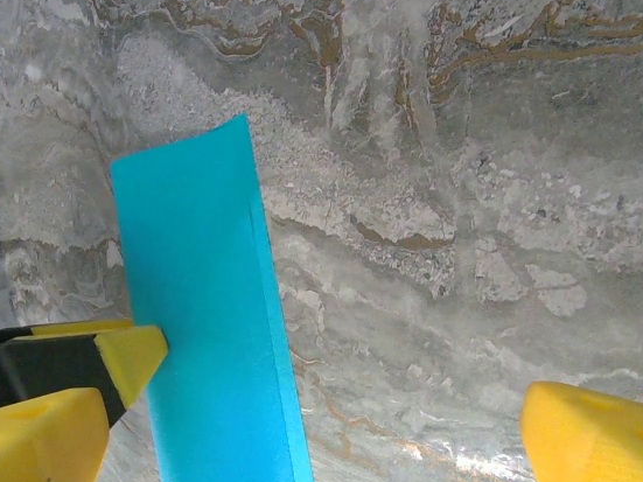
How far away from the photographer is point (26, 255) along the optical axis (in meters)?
0.392

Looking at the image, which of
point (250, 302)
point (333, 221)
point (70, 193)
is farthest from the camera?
point (70, 193)

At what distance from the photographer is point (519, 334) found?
0.136 metres

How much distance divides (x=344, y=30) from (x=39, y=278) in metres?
0.343

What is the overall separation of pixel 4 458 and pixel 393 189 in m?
0.127

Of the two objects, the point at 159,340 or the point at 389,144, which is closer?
the point at 389,144

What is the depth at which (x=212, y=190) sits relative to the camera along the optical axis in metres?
0.217

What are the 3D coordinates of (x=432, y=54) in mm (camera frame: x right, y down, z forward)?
(35, -59, 144)

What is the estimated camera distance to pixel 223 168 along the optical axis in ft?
0.694

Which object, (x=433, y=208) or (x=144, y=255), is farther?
(x=144, y=255)

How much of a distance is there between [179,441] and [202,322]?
2.87 inches

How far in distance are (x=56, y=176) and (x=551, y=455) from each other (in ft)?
1.180

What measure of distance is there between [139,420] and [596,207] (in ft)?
0.919

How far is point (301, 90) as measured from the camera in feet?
0.587

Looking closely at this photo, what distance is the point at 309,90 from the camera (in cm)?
17.6

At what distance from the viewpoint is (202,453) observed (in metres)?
0.232

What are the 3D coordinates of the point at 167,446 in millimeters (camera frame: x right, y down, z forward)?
(-85, 114, 250)

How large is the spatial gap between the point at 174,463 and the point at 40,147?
0.862ft

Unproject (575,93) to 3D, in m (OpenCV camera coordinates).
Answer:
(0.067, -0.039, 0.121)

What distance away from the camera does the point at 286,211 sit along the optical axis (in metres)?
0.190

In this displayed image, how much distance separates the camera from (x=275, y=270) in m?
0.197

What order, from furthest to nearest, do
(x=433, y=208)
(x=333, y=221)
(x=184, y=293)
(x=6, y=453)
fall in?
(x=184, y=293)
(x=333, y=221)
(x=433, y=208)
(x=6, y=453)

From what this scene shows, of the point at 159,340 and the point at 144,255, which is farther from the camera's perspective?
the point at 144,255
